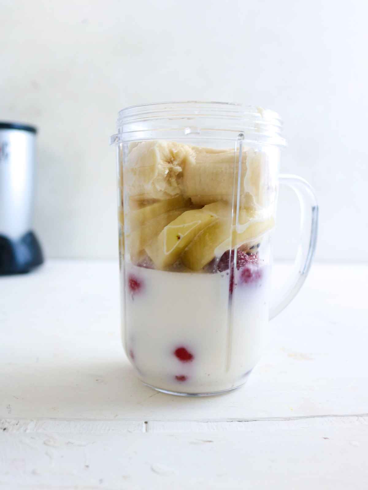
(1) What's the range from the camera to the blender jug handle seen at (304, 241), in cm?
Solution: About 36.3 centimetres
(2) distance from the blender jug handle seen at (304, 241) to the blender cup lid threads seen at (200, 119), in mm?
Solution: About 95 millimetres
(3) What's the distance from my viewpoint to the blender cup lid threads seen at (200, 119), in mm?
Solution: About 313 millimetres
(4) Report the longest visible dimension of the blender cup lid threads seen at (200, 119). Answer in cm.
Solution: About 7.6 centimetres
